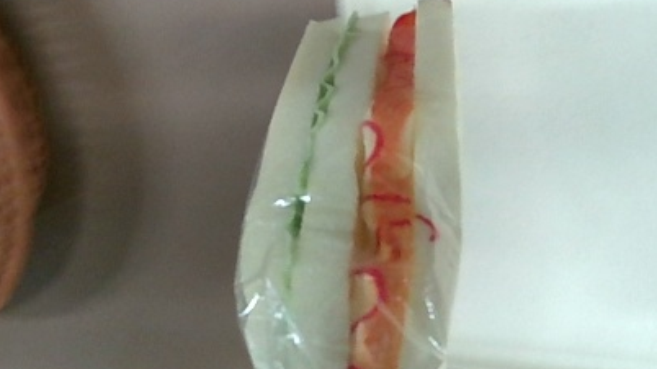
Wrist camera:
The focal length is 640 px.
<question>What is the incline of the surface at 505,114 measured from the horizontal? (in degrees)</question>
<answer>1</answer>
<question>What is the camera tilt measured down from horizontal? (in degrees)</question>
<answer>59</answer>
